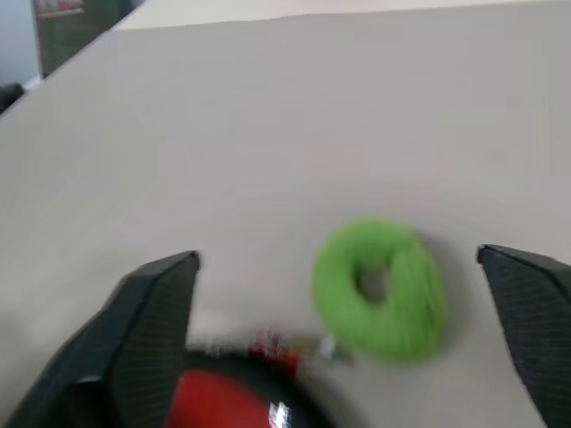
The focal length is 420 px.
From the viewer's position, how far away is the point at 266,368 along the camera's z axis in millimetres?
184

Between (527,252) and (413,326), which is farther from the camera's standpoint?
(413,326)

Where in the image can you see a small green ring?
[379,287]

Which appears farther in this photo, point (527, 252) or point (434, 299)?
point (434, 299)

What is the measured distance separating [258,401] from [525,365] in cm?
12.4

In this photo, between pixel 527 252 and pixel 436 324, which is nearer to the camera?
pixel 527 252

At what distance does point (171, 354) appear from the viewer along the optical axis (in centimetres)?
8.2

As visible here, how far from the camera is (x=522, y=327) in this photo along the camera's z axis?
0.275 ft

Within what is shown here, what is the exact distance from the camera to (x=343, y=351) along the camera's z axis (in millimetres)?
196

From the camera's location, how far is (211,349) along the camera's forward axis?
0.200 metres

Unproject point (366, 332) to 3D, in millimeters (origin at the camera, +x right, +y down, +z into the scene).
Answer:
(34, 50, 172)

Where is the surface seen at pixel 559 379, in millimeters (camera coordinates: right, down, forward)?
(49, 30, 72)

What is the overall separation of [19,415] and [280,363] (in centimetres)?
14.1

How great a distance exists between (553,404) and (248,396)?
133 mm

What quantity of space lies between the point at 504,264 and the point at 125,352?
7.9 cm

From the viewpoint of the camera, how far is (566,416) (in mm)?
70

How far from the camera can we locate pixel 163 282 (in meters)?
0.080

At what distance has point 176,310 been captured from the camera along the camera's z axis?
3.38 inches
